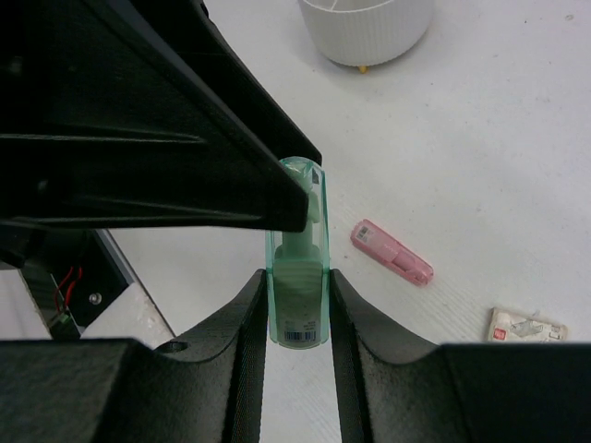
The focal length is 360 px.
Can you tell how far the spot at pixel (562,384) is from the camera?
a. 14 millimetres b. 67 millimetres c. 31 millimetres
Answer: c
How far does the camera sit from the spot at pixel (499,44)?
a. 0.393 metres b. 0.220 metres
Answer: a
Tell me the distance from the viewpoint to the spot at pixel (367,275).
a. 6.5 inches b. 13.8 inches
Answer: b
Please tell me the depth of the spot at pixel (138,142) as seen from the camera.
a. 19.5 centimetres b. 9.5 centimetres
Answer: b
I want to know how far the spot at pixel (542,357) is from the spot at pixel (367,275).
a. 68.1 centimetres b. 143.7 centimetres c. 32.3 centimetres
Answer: c
